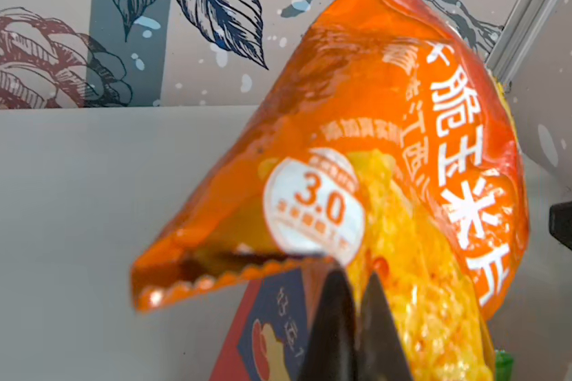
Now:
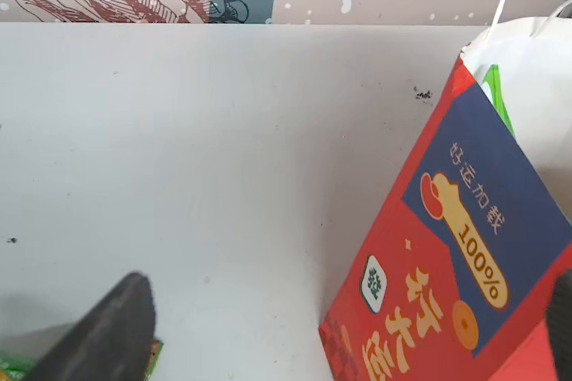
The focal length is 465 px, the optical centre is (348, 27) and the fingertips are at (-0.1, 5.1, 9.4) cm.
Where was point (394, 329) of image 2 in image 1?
out of view
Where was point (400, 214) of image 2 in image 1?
[235, 369]
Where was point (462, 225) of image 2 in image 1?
out of view
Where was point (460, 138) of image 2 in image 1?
[286, 283]
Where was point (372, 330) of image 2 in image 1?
out of view
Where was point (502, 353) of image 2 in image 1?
out of view
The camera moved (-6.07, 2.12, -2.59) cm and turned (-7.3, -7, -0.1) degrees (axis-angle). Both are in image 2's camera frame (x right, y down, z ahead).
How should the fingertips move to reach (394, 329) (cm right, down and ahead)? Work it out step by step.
Same point in image 1: out of view, so can't triangulate
Estimated depth: about 29.5 cm
Right of the camera: about 2.9 cm
Down from the camera: about 18.0 cm
Offset = (right, down, depth) - fingertips = (2.9, 18.0, 29.5) - (-0.1, 5.1, 9.4) = (3.0, 12.9, 20.1) cm
Would closing now pinch that exact spot? no
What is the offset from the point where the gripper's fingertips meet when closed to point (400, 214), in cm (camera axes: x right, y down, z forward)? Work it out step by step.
Same point in image 1: (235, 369)
Lens distortion: small
With the camera's turn undone = (235, 369) rotated by (7.3, 7, 0.1) degrees = (300, 279)
Parallax in x = 300 - 400 = -100 px
Pixels from centre = 300 - 348 = -48 px
Depth = (focal length * move right - pixels from centre * move ahead) / parallax = (465 * (-6.07) - (-48) * (-2.59)) / (-100) = (-2822.55 - 124.32) / (-100) = -2946.87 / (-100) = 29.5 cm
Right of the camera: about 3.3 cm
Down from the camera: about 11.1 cm
Offset = (right, down, depth) - fingertips = (3.3, 11.1, 29.5) - (-0.1, 5.1, 9.4) = (3.4, 6.0, 20.1) cm
Would closing now pinch that exact spot? no
